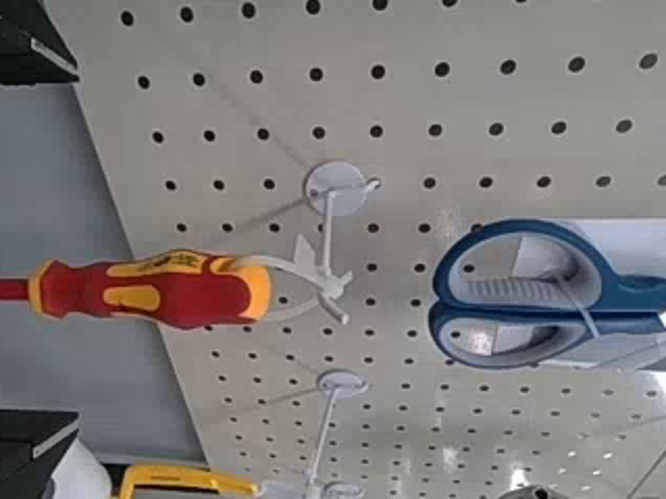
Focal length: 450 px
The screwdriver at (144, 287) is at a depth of 6.7 inches.
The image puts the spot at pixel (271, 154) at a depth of 9.4 inches.
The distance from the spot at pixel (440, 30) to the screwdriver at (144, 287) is 6.5 inches.
